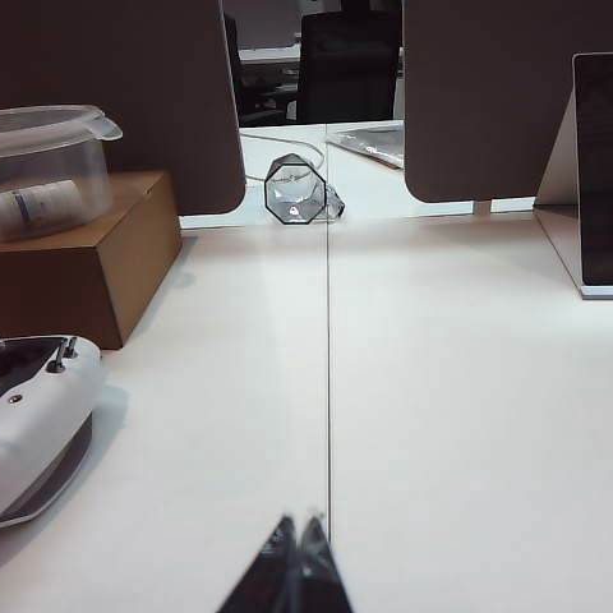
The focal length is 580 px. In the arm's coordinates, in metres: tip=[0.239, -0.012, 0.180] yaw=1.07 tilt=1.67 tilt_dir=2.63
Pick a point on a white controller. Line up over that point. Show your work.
White controller: at (3, 427)
Spot straight below the gripper: below the image
Offset right in the image ≈ -0.179 m
Offset up in the image ≈ 0.180 m
Image right, in the arm's axes = (cos(yaw), sin(yaw)) = (cos(1.07), sin(1.07)) = (0.480, 0.877)
Image up, in the arm's axes = (-sin(yaw), cos(yaw)) = (-0.877, 0.480)
Move = offset right × image right + offset up × image up = -0.179 × (0.480, 0.877) + 0.180 × (-0.877, 0.480) = (-0.244, -0.071) m
Goal = tip + move = (0.239, -0.012) + (-0.244, -0.071) = (-0.005, -0.083) m
Distance to move = √((-0.244)² + (-0.071)²) = 0.254 m
Lined up to begin with (within 0.02 m)? 0.254 ≥ 0.02, so no
